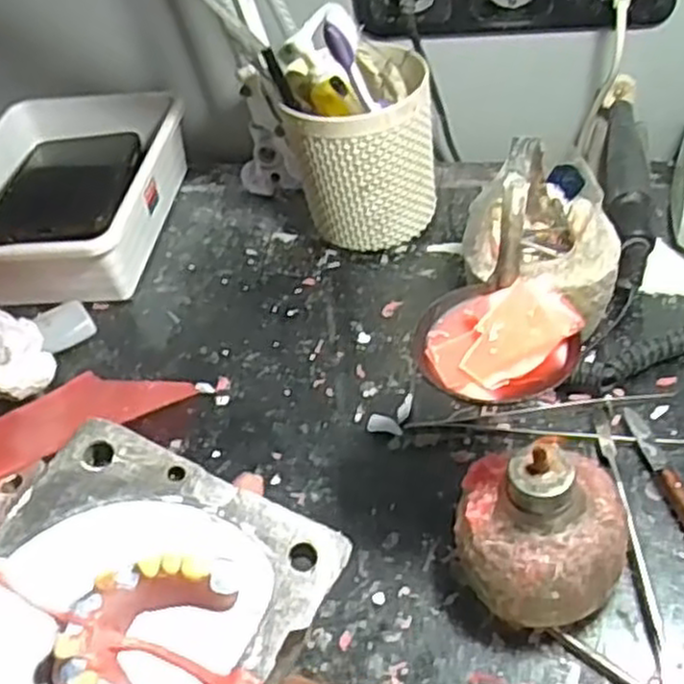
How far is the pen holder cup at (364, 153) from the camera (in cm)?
52.8
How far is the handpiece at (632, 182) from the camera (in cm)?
50.6
